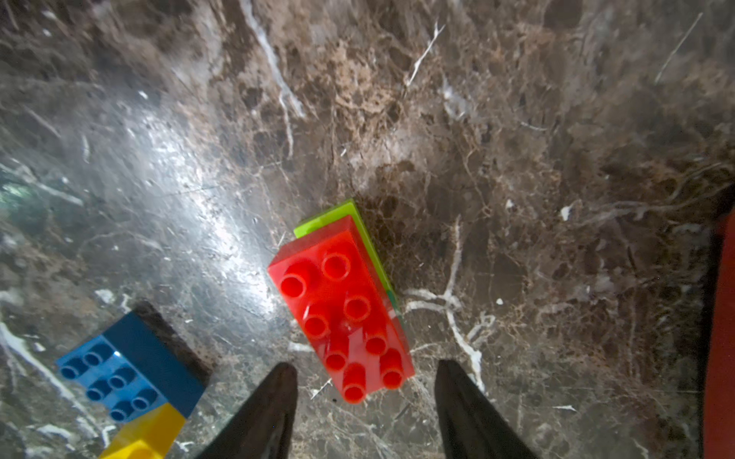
> From the fingertips, how far forward (along the gripper axis) is the yellow brick at x=144, y=438? A rough figure will do.
7 mm in the pointing direction.
> What three-part shift, in the hand's frame, reaches the long red studded plastic brick at x=320, y=270? A rough figure will do.
16 mm to the left, 37 mm up and 10 mm forward.
> Is moving up or moving down in the wrist cam view what aims the gripper at the yellow brick at x=144, y=438?
Move the hand down.
> Is the yellow brick at x=144, y=438 to your left, gripper-wise? Answer yes or no.
yes
> In the wrist camera image, what side-to-side and up-down translation aligns the tool tip with the blue brick at x=131, y=375? A rough figure will do.
Just 125 mm to the left and 38 mm down.
> find the forward offset of the blue brick at x=131, y=375 from the fingertips along the gripper's pointing direction
A rough figure will do.
Something like 26 mm.
